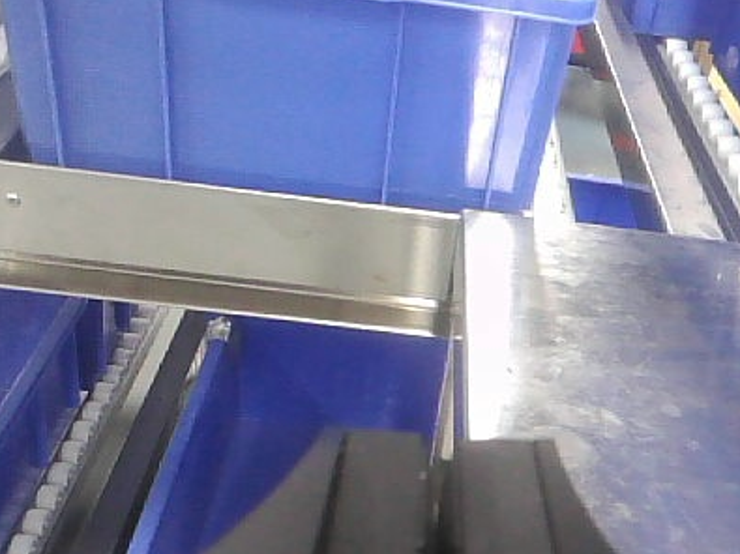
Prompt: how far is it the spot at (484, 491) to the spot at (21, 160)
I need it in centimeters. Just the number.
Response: 57.5

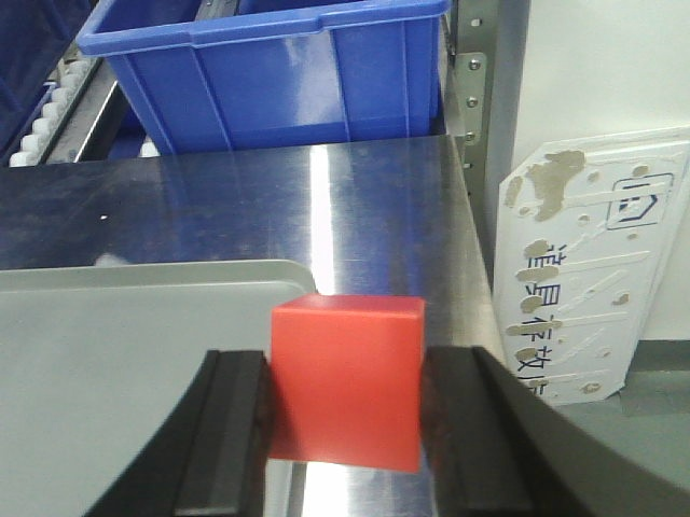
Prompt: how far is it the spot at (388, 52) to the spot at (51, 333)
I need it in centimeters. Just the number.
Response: 39.1

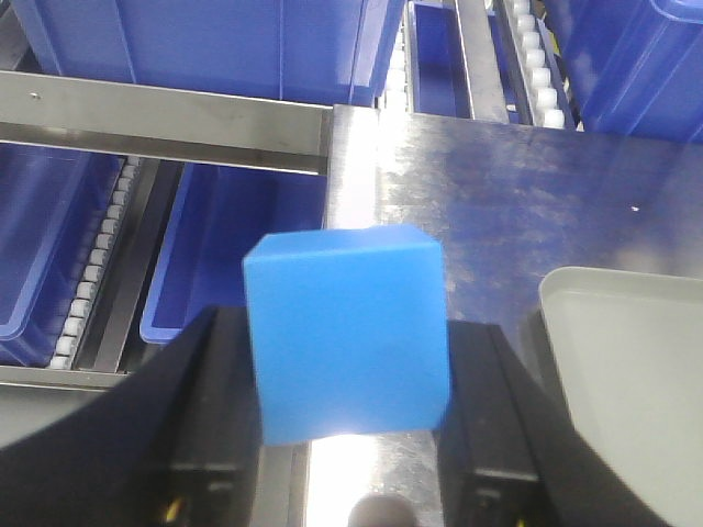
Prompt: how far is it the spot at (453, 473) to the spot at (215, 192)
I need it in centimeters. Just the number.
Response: 112.1

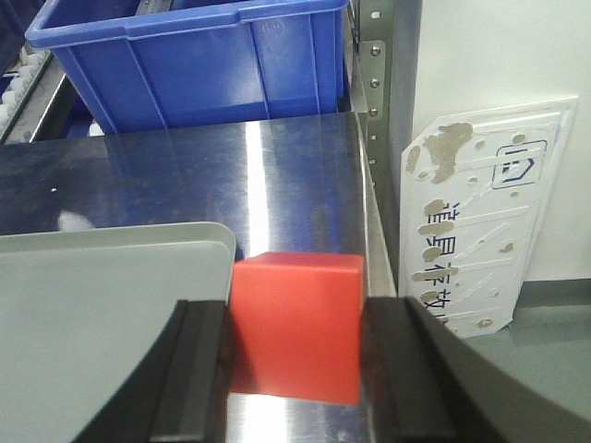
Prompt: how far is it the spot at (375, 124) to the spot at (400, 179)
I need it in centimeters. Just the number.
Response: 16.9

